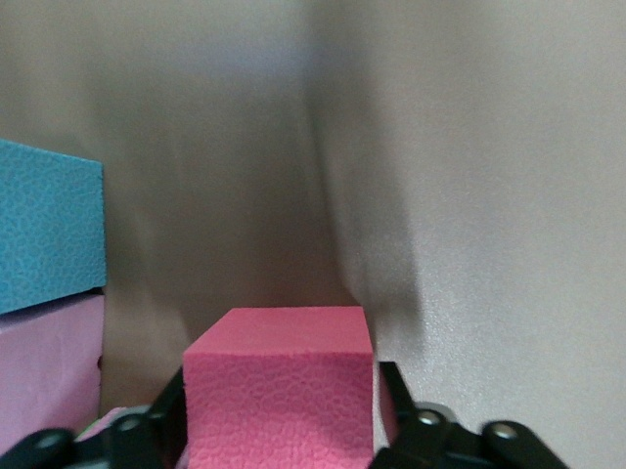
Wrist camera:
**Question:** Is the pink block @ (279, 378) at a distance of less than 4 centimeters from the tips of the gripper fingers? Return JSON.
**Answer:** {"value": false}

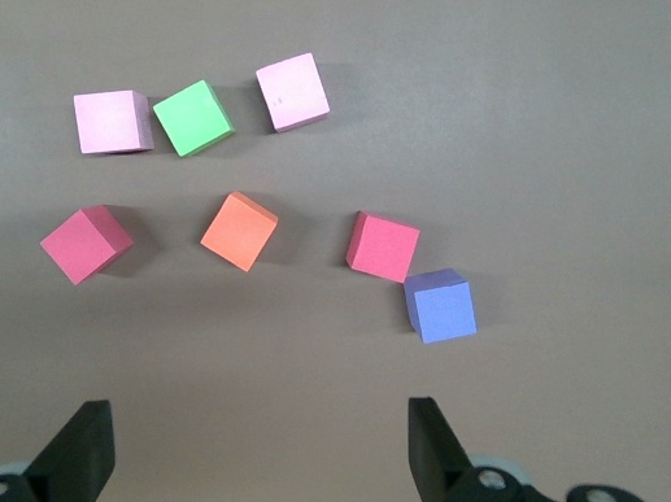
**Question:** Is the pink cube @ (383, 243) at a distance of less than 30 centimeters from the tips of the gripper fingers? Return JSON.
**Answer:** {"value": false}

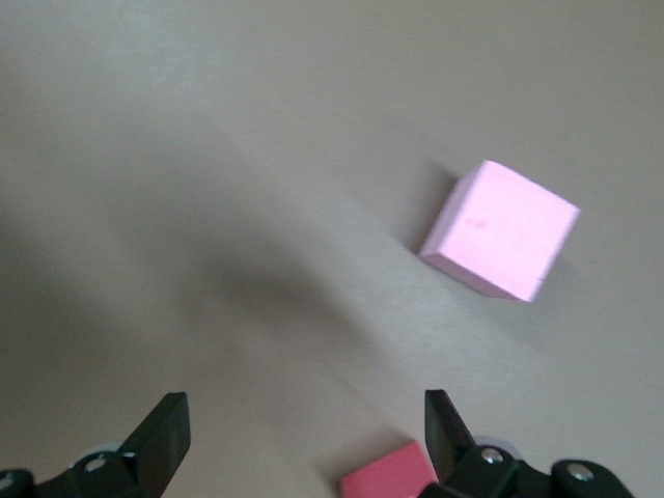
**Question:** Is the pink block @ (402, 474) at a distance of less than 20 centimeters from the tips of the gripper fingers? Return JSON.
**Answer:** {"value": true}

